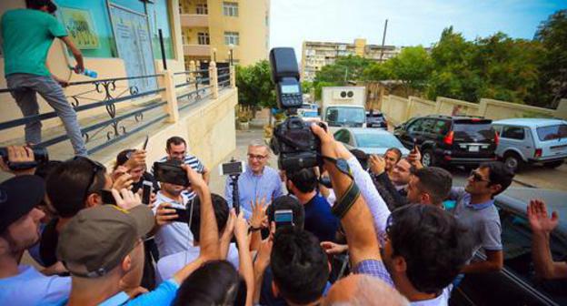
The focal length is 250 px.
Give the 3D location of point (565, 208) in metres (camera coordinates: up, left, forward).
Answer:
(-0.57, -2.94, 2.61)

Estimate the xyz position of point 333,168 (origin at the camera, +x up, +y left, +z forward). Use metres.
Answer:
(-0.08, -0.26, 1.31)

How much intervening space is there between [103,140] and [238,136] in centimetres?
1489

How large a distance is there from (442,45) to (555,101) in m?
7.45

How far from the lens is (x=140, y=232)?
49.6 inches

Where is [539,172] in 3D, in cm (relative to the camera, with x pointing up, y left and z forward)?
(-62, -808, 792)

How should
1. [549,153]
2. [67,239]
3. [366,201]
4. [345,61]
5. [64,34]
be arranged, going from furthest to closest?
[345,61] → [549,153] → [64,34] → [366,201] → [67,239]

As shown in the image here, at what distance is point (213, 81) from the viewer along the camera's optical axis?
9406mm

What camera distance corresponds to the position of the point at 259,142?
130 inches

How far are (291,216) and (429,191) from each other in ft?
4.39

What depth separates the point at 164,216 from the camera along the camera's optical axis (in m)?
1.70

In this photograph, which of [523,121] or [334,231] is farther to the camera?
[523,121]

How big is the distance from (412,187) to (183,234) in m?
2.11

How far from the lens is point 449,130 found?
745cm

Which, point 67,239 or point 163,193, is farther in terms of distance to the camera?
point 163,193

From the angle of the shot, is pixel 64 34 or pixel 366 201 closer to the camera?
pixel 366 201

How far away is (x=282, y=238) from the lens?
4.25 feet

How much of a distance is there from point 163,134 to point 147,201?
356 cm

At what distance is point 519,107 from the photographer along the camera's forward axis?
10.6 meters

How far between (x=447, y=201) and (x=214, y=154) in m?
7.84

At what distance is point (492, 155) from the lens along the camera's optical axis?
7.26 metres

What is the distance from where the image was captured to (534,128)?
23.6 feet

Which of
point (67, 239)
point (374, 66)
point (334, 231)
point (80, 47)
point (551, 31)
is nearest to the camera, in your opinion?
point (67, 239)
